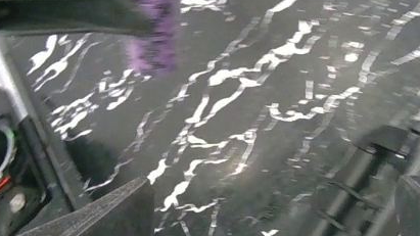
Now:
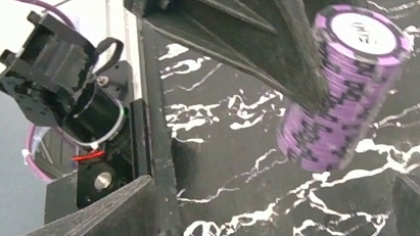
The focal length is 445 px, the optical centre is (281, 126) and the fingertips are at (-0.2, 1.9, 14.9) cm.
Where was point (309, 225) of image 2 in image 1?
[196, 164]
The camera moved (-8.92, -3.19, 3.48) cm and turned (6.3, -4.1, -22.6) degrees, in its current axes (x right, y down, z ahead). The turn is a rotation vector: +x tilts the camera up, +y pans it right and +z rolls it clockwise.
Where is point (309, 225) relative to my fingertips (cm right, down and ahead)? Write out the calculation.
Match in image 1: (196, 164)
Lens distortion: small
Corrected for the turn = (196, 164) rotated by (-6.3, 4.1, 22.6) degrees = (210, 182)
Disparity in x = 210 - 309 = -99 px
Pixels from centre = 210 - 281 = -71 px
Depth = (focal length × move right - pixels from centre × move ahead) / disparity = (445 × (-8.92) - (-71) × 3.48) / (-99) = (-3969.4 - (-247.08)) / (-99) = -3722.32 / (-99) = 37.6 cm
Right of the camera = (x - centre x) × depth / focal length = (309 - 281) × 37.6 / 445 = 2.4 cm
Down from the camera = (y - centre y) × depth / focal length = (225 - 126) × 37.6 / 445 = 8.4 cm
From the fingertips = (right, down, depth) - fingertips = (2.4, 8.4, 37.6) - (-0.2, 1.9, 14.9) = (2.6, 6.5, 22.7) cm
Between the fingers? no
